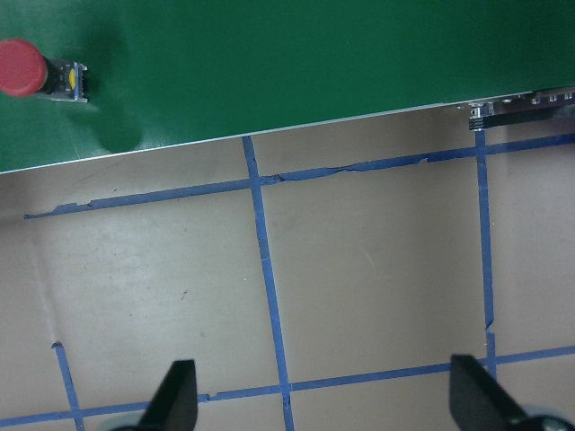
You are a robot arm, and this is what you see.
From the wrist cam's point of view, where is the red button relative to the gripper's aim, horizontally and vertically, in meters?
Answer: left by 0.196, up by 0.148
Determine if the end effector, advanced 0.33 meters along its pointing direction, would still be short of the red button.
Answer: No
